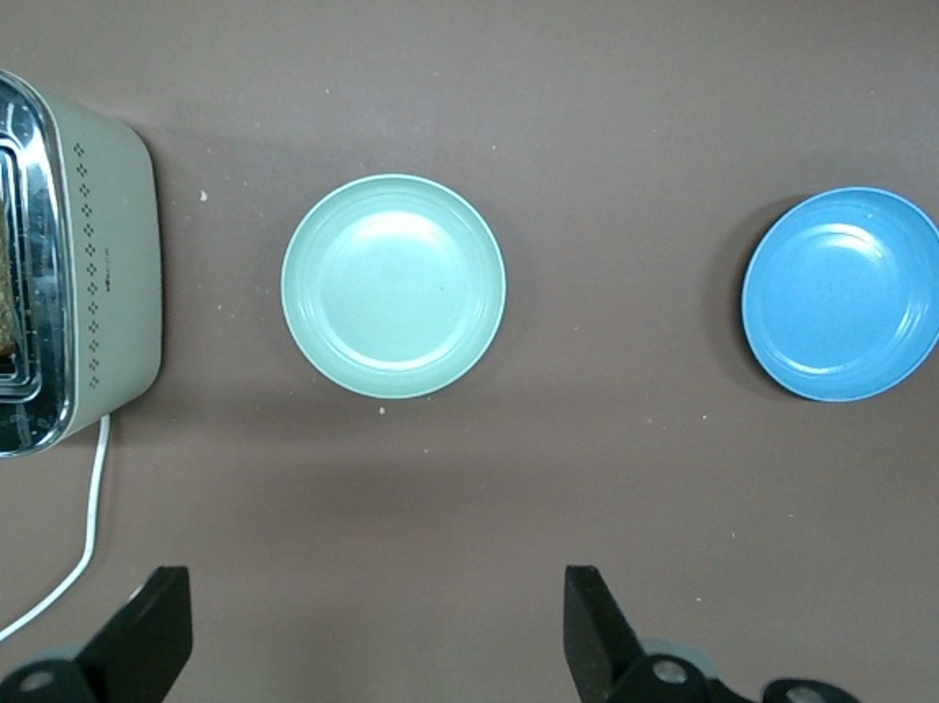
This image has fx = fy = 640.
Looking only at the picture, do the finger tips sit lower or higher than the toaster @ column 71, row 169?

lower

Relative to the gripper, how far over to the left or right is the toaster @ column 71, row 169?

218 mm to the left

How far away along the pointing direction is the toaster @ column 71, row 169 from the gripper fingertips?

260 mm

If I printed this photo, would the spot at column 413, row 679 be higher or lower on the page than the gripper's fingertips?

lower

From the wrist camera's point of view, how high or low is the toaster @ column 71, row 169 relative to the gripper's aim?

151 mm up

